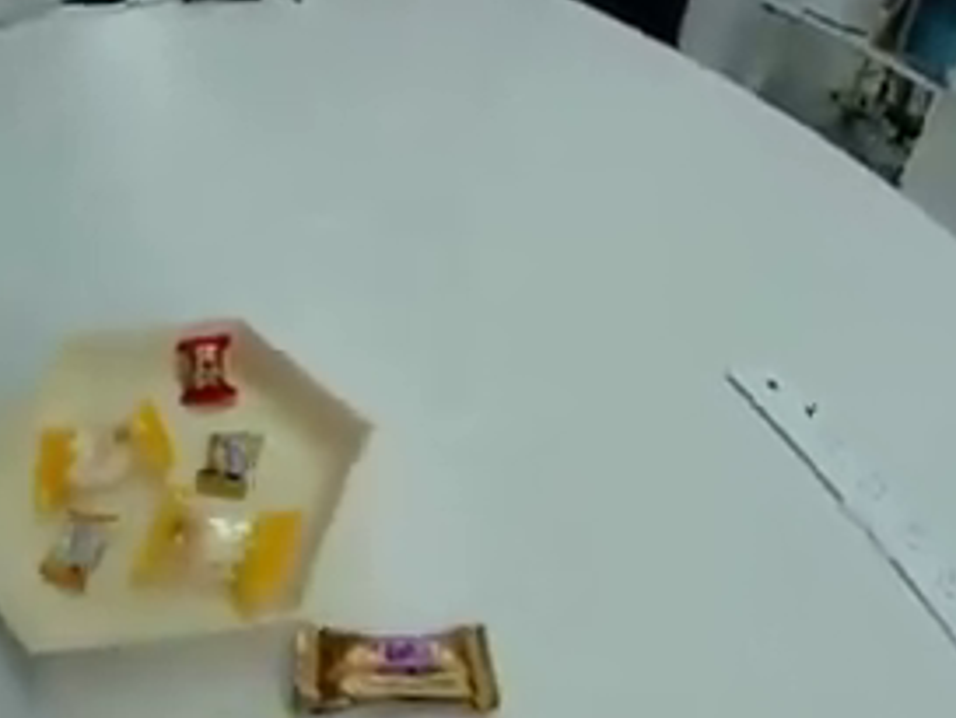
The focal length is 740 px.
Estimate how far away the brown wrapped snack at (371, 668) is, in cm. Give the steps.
True size ≈ 8.4 cm
Edges: (295, 670), (491, 666)
Size in pixels = √((491 - 295)² + (670 - 666)²) = 196 px
Depth = focal length · true size / size in pixels = 740 · 8.4 / 196 = 31.7 cm
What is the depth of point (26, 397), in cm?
37.4
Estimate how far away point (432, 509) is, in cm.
38.2
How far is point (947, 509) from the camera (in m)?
0.42
